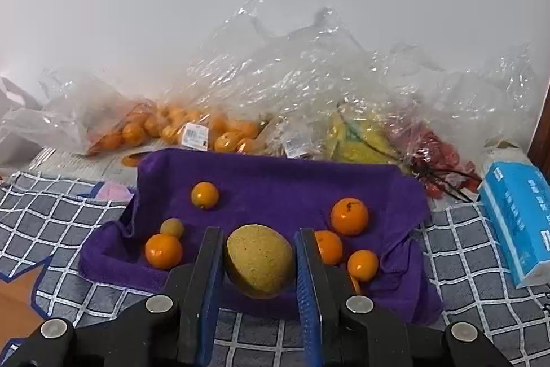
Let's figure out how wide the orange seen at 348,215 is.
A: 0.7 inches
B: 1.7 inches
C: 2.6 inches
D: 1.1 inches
B
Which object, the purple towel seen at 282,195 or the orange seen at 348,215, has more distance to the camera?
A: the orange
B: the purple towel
B
